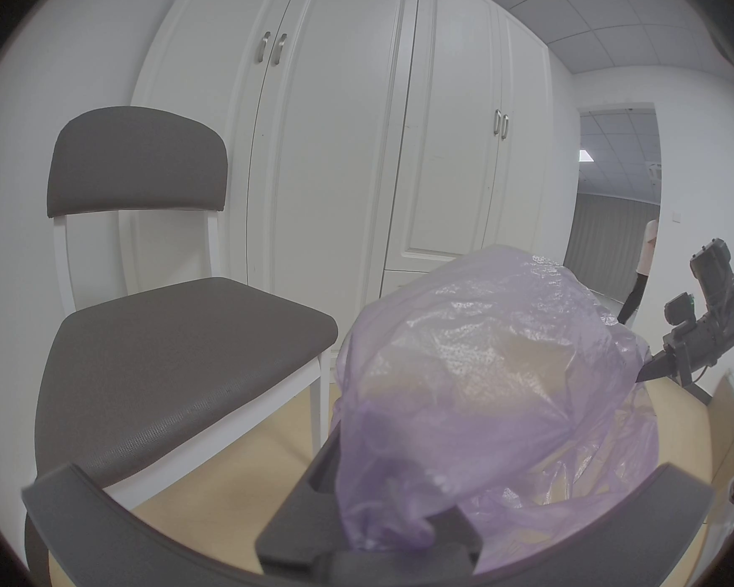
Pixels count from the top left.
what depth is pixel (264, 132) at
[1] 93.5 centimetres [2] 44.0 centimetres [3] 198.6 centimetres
[2] 44.0 centimetres
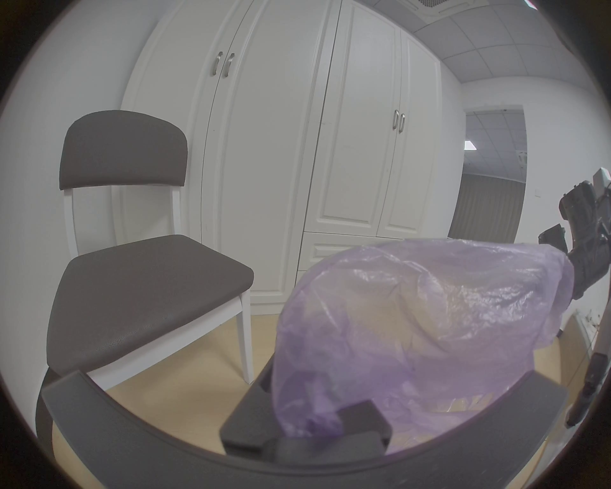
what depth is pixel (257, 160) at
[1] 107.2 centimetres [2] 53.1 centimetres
[2] 53.1 centimetres
